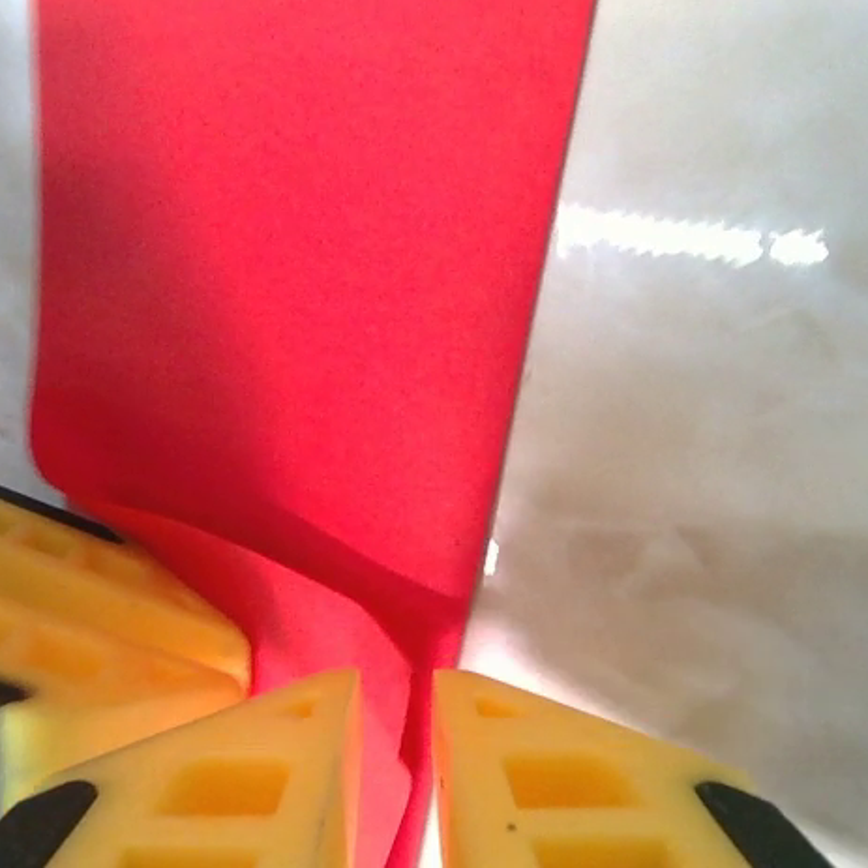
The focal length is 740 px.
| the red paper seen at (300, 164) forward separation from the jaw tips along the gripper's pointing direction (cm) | 3.5 |
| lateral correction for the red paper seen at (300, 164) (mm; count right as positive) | -13 |
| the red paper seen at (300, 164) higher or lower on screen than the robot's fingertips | higher |
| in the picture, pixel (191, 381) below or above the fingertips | above |
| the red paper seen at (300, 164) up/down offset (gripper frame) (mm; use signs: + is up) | 61 |
